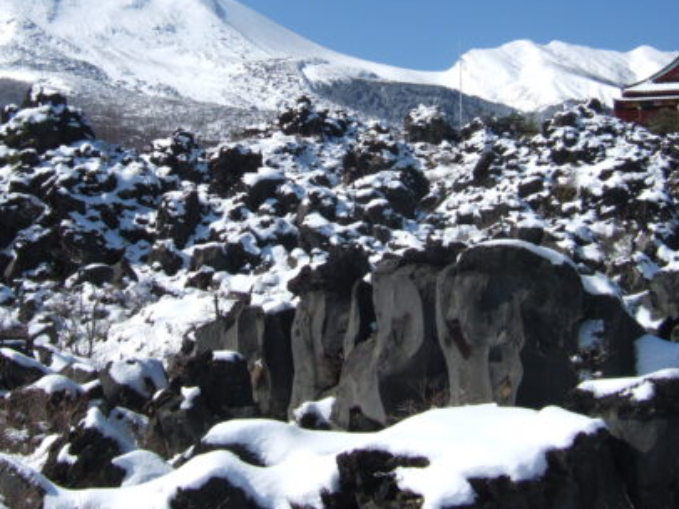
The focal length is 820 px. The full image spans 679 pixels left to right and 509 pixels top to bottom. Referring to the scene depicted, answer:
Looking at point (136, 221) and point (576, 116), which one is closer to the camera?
point (136, 221)

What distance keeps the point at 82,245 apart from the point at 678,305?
21.0 metres

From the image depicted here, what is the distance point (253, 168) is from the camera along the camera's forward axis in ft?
117

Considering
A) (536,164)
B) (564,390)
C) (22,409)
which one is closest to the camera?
(564,390)

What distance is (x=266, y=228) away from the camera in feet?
92.5

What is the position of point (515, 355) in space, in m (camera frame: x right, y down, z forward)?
(2.25, 1.28, 10.70)

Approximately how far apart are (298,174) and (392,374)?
23.3m

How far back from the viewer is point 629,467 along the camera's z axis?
8.13 meters

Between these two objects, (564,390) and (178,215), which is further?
(178,215)

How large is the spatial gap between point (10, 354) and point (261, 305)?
4.97 m

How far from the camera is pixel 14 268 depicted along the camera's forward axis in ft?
89.5

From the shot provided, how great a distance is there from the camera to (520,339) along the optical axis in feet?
35.3

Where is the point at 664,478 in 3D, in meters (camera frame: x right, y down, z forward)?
(3.11, 2.13, 8.16)

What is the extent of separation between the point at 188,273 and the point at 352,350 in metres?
14.4

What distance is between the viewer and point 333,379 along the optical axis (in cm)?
1455

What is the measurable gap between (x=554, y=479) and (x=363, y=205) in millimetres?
23639

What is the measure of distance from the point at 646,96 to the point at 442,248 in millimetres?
38678

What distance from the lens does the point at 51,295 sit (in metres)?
25.5

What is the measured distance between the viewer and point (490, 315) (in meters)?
11.0

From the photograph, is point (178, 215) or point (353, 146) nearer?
point (178, 215)

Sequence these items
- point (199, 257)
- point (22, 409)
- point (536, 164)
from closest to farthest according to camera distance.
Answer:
point (22, 409)
point (199, 257)
point (536, 164)

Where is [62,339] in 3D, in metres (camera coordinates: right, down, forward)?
(-7.66, 2.33, 22.54)

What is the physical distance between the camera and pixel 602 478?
7.81 meters
